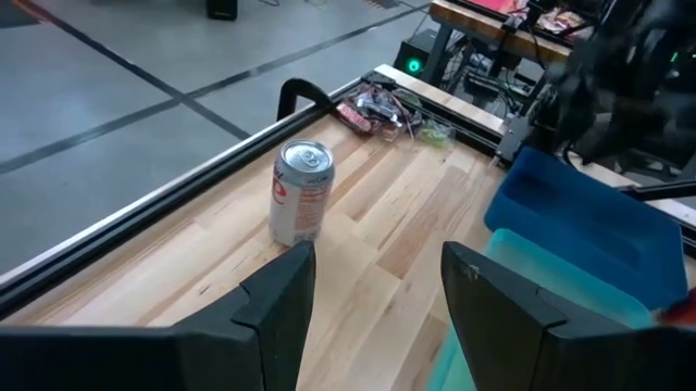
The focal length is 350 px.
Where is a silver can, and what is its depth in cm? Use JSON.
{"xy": [302, 166], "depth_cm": 35.9}
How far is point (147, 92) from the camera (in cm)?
210.1
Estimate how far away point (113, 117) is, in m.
1.87
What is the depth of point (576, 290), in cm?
44.0
